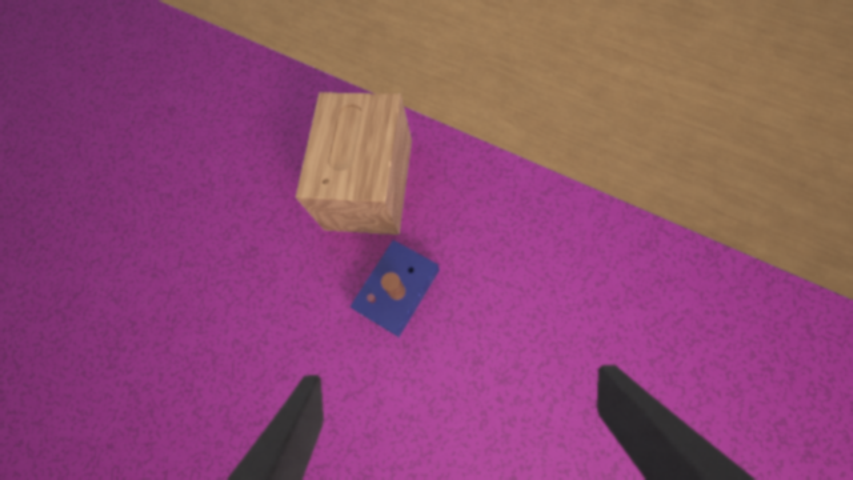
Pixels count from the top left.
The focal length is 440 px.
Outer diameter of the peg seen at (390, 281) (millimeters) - 14 millimeters
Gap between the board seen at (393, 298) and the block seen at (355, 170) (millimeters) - 11 millimeters
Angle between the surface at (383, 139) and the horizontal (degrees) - 0 deg
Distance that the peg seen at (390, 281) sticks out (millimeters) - 30 millimeters
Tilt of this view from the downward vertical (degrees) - 21 deg
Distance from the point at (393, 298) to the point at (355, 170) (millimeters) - 103 millimeters
